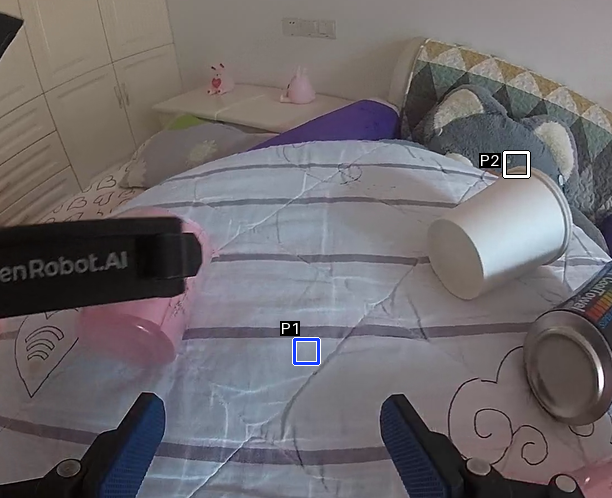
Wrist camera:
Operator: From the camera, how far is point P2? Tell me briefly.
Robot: Close to 65.6 centimeters.
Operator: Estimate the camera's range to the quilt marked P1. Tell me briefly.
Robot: About 17.4 centimeters.
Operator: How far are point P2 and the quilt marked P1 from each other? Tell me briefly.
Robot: 72.8 centimeters or so.
